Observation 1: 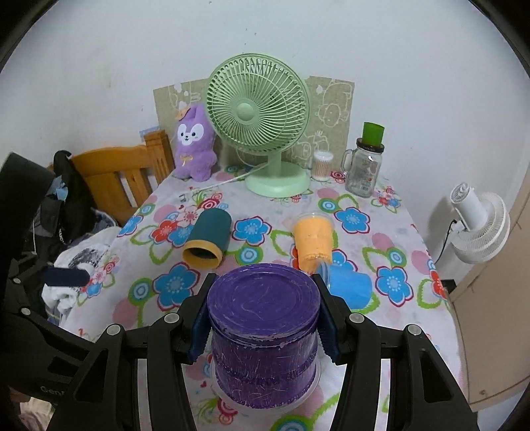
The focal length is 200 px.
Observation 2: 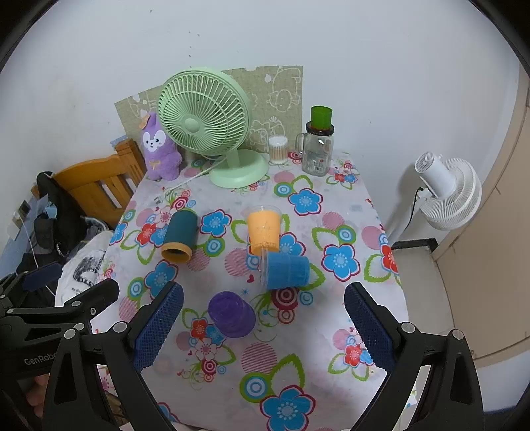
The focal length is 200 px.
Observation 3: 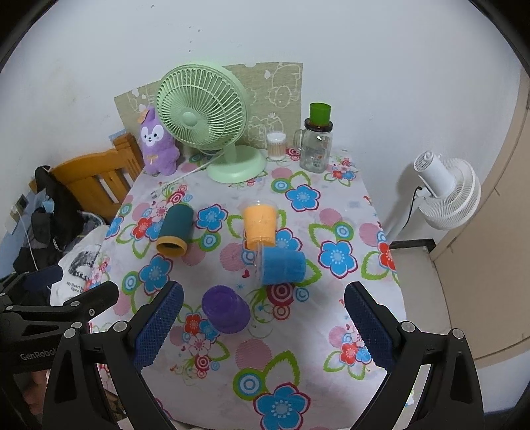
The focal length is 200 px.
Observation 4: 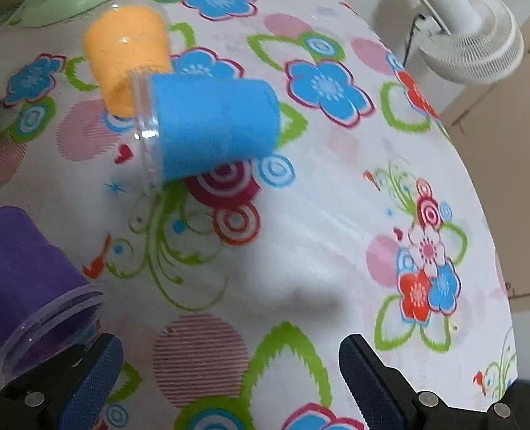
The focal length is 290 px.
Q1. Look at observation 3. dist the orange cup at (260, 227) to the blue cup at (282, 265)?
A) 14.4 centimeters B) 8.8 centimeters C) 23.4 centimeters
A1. B

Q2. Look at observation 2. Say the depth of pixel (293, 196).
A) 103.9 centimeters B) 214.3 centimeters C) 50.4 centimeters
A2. C

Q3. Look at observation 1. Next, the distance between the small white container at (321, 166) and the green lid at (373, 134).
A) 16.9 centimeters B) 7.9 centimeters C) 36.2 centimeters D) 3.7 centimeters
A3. A

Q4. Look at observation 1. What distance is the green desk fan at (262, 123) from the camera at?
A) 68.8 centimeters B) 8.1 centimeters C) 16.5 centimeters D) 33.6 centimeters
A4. D

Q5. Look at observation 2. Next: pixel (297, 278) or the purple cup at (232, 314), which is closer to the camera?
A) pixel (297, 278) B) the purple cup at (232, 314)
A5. B

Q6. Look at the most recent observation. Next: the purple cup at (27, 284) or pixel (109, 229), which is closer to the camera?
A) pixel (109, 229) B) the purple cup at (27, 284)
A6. B

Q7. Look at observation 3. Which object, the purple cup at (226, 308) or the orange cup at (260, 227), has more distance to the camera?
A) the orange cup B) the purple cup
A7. A

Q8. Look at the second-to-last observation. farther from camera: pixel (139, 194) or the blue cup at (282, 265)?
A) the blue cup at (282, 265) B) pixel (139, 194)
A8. B

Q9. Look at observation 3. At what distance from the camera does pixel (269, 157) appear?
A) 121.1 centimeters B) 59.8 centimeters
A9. B

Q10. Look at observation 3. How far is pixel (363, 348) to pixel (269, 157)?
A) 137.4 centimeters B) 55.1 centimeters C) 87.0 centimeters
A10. B

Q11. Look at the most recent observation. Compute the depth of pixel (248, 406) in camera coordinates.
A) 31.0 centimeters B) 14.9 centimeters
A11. B

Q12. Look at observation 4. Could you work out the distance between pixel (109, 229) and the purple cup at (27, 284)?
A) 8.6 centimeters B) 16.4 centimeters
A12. A

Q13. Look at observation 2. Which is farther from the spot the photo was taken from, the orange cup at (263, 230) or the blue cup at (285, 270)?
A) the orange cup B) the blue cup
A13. A

